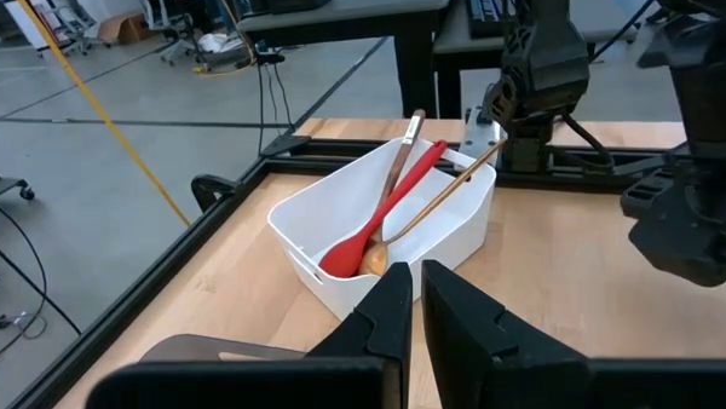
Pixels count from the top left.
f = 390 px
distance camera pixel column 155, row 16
I'd estimate 4.27 meters.
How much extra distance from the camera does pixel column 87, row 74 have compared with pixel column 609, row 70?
About 2.28 meters further away.
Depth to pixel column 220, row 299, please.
It's 0.41 meters away.
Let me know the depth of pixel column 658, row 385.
Roughly 0.03 meters from the viewpoint.
